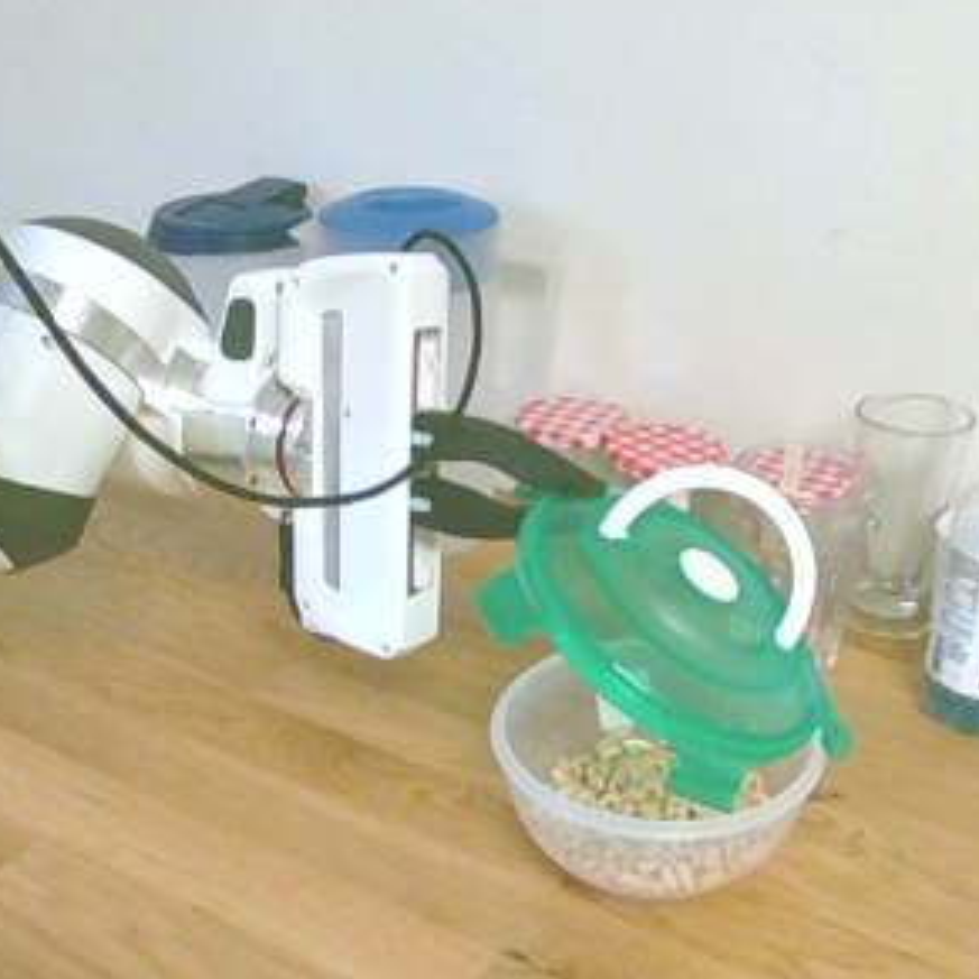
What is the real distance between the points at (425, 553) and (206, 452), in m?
0.122
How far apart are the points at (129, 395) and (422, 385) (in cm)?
14.4
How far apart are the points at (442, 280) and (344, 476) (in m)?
0.108
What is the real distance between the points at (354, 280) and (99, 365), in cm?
12.9
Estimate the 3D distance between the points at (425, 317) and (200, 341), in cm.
13.7
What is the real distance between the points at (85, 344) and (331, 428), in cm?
12.2
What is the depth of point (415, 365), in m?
0.641
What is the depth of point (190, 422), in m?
0.673
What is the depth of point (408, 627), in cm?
67.4
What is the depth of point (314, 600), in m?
0.693
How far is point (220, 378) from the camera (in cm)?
66.1
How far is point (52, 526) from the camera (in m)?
0.622
